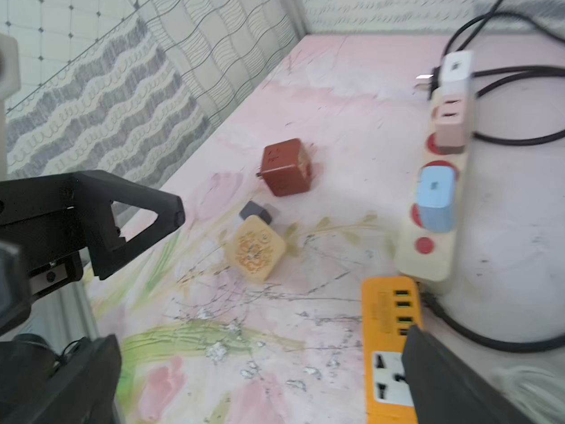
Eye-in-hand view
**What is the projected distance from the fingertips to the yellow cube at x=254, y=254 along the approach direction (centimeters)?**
about 20.8 centimeters

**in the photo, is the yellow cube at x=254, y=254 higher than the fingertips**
yes

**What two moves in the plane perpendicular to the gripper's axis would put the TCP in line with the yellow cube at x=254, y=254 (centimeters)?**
0.6 centimeters left, 13.5 centimeters down

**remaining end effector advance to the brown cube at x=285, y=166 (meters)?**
about 0.312 meters

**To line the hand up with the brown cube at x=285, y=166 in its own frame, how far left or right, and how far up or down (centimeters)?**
3.5 centimeters right, 8.1 centimeters down

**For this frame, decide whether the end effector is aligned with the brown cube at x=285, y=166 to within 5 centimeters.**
no

